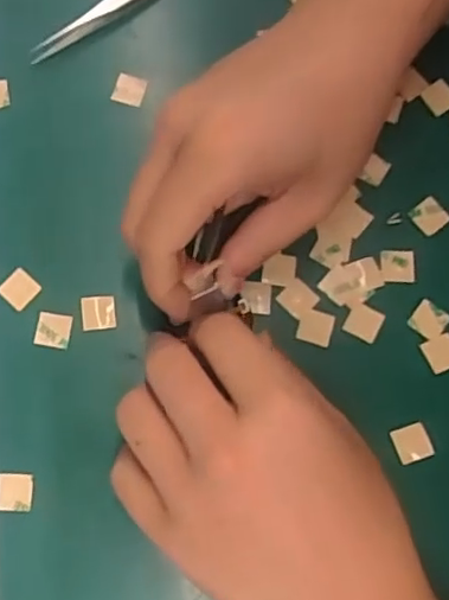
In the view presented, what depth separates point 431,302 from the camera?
1.108 feet

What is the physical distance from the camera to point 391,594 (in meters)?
0.243

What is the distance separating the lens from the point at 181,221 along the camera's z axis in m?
0.269

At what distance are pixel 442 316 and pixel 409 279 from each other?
23mm

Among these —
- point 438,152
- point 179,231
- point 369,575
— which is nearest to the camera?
point 369,575

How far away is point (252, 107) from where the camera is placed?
0.853ft

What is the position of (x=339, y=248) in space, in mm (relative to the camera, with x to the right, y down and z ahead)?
(54, -24, 341)

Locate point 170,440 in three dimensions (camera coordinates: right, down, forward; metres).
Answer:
(-0.019, 0.050, 0.245)

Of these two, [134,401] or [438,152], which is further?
[438,152]

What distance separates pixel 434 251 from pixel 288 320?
8.0 cm

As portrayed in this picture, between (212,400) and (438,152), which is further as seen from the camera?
(438,152)

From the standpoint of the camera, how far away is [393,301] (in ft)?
1.106

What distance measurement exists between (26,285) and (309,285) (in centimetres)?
13.2

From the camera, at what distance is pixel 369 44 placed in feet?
0.912

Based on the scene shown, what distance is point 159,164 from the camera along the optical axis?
26.8cm

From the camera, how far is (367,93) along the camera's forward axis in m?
0.276

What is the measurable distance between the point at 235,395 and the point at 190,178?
0.268 feet

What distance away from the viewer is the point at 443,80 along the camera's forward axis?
369 mm

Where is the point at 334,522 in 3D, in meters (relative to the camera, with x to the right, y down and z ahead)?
(0.037, 0.076, 0.238)

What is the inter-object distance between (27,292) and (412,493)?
19.6 centimetres

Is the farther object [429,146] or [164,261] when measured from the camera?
[429,146]

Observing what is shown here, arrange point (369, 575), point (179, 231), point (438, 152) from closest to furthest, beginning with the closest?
point (369, 575)
point (179, 231)
point (438, 152)

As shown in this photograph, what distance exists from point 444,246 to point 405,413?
84 mm
